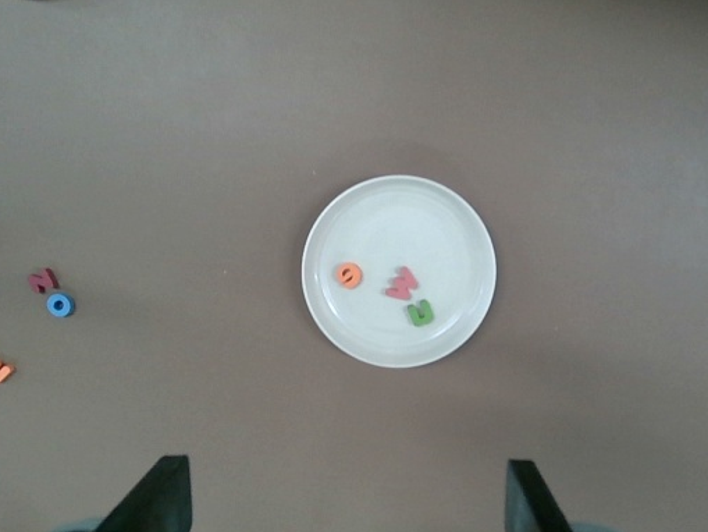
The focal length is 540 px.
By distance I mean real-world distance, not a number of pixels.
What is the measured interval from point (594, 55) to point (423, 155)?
19.7cm

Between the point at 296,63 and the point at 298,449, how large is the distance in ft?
1.363

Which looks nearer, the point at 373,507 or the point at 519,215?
the point at 519,215

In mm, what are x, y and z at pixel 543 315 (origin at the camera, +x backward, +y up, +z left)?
(-567, -53, -204)

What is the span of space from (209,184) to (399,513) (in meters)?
0.424

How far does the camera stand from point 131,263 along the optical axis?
591mm

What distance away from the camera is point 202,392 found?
60.8cm

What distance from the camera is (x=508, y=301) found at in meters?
0.568

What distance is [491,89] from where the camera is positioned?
0.537 meters

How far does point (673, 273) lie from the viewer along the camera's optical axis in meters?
0.551

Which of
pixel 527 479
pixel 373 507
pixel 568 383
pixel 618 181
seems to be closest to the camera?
pixel 527 479

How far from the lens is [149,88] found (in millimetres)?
562

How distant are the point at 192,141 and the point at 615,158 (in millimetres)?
436

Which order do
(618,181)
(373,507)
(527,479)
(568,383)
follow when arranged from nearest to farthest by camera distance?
(527,479)
(618,181)
(568,383)
(373,507)

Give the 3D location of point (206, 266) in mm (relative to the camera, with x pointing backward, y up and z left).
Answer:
(-586, -1, 156)

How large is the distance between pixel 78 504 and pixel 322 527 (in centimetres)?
28.6

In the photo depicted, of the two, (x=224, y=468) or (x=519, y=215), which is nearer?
(x=519, y=215)

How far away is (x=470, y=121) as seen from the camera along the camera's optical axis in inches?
21.39

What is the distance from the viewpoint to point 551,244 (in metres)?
0.555

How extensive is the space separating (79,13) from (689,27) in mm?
608

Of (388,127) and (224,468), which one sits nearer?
(388,127)

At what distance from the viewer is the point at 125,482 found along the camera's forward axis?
63.2 centimetres

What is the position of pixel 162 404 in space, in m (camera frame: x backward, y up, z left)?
(-0.614, -0.155, 0.214)
